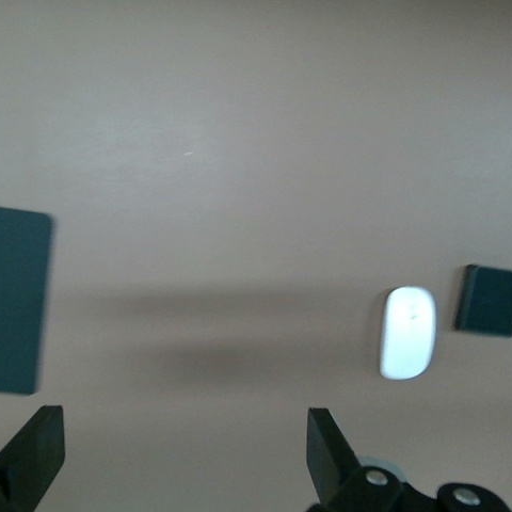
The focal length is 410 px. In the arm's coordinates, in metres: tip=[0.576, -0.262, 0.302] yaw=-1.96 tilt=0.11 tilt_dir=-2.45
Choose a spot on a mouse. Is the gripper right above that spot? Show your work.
Mouse: at (409, 332)
Where the gripper would land: (178, 278)
Gap right in the image: about 0.270 m
Gap up in the image: about -0.071 m
Image right, in the arm's axes = (cos(yaw), sin(yaw)) = (cos(-1.96), sin(-1.96)) = (-0.379, -0.925)
Image up, in the arm's axes = (-sin(yaw), cos(yaw)) = (0.925, -0.379)
Move = gap right * image right + gap up * image up = 0.270 * (-0.379, -0.925) + (-0.071) * (0.925, -0.379) = (-0.168, -0.223) m
New position = tip + move = (0.576, -0.262) + (-0.168, -0.223) = (0.408, -0.485) m
Length of the move = sqrt((-0.168)^2 + (-0.223)^2) = 0.279 m
Lined up (within 0.02 m)? 0.279 >= 0.02, so no
